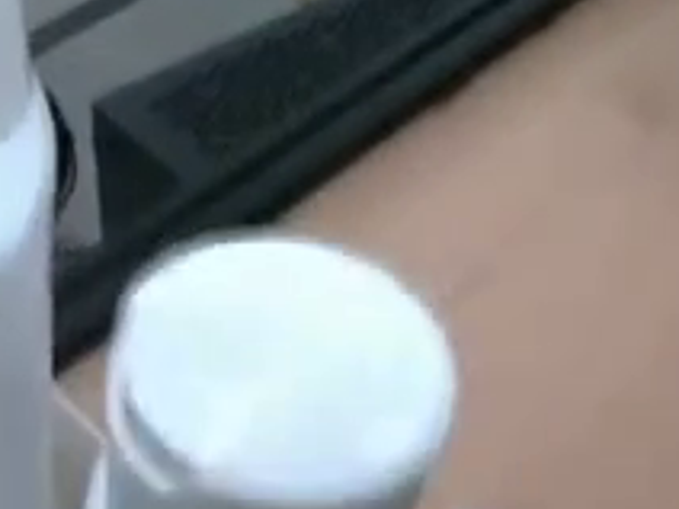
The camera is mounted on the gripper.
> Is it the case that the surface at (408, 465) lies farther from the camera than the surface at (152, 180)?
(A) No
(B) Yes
(A) No
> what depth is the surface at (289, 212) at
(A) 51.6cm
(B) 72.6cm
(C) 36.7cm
(C) 36.7cm
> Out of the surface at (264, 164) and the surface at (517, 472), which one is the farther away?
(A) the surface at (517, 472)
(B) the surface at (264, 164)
(B) the surface at (264, 164)
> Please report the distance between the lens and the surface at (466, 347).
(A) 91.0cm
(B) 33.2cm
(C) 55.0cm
(B) 33.2cm
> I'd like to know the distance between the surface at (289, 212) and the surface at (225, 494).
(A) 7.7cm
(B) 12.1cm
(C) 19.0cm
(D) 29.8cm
(D) 29.8cm
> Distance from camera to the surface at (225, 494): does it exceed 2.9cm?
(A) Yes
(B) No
(A) Yes
